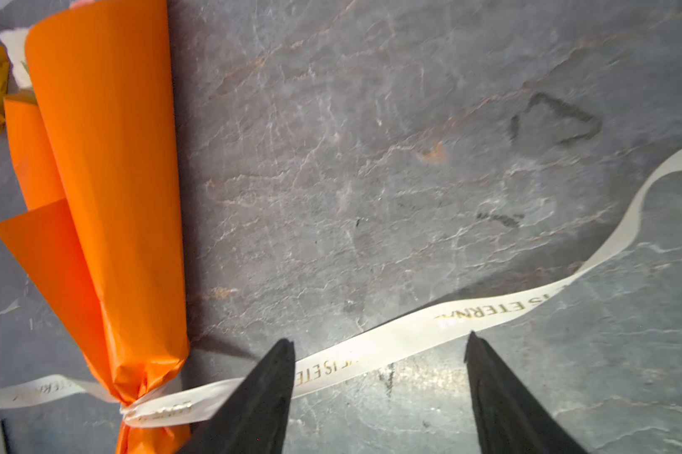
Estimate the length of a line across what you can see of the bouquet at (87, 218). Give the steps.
Real span ≈ 27.9 cm
Opposite edges: (73, 6), (98, 381)
Span in the image = √((98 − 73)² + (381 − 6)²) = 376 px
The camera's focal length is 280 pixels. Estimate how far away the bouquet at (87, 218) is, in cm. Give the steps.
Depth = focal length × real span / span in the image = 280 × 27.9 / 376 = 20.8 cm
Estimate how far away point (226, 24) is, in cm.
27.4
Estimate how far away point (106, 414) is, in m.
0.352
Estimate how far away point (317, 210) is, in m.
0.236
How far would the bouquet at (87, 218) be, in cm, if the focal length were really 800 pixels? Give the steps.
Depth = focal length × real span / span in the image = 800 × 27.9 / 376 = 59.4 cm
